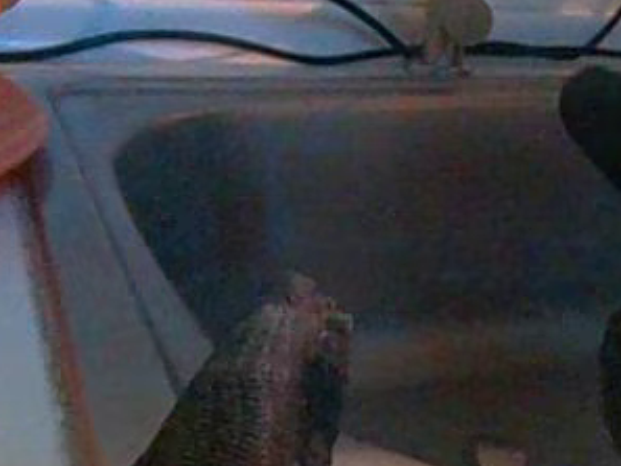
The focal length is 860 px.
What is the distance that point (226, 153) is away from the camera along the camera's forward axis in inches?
18.32

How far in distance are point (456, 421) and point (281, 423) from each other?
45.1 centimetres

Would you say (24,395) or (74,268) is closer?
(24,395)

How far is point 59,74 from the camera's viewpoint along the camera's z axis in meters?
0.481

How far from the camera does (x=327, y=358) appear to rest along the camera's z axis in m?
0.092

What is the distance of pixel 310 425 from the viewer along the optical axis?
81 mm

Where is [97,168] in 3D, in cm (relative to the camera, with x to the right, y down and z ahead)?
(-8.3, -2.5, 34.7)

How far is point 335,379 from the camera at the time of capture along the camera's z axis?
3.69 inches

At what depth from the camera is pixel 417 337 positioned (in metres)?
0.552

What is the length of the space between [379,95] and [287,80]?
55 millimetres

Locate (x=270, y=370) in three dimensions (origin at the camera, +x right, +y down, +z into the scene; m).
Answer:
(-0.004, 0.013, 0.079)

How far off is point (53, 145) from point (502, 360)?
331 millimetres

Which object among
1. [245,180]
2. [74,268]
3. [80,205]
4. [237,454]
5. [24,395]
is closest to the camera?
[237,454]

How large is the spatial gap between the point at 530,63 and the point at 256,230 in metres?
0.256

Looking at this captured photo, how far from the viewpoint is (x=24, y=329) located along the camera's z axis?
8.67 inches

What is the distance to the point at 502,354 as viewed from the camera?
0.562 metres

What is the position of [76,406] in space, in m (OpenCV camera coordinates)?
(-0.050, 0.038, 0.186)

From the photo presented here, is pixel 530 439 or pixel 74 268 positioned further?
pixel 530 439

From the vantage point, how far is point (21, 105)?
0.363m

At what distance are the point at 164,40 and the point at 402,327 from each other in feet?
0.766

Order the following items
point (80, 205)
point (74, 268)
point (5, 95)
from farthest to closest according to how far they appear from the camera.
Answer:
1. point (5, 95)
2. point (80, 205)
3. point (74, 268)

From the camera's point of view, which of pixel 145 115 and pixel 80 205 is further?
pixel 145 115
